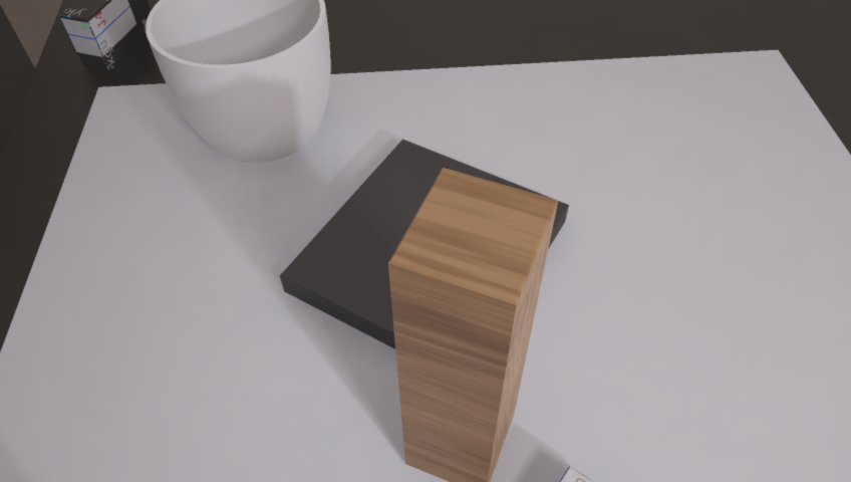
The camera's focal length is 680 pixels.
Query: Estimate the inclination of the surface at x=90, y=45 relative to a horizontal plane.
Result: about 90°
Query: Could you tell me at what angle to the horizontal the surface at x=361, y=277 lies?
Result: about 0°
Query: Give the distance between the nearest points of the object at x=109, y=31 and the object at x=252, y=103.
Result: about 10 centimetres
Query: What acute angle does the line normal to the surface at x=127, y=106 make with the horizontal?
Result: about 90°
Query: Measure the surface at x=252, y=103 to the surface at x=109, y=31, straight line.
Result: about 21 centimetres
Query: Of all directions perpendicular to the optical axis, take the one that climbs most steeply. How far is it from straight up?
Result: about 50°
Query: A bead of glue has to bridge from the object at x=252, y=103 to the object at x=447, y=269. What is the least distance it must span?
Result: about 20 centimetres
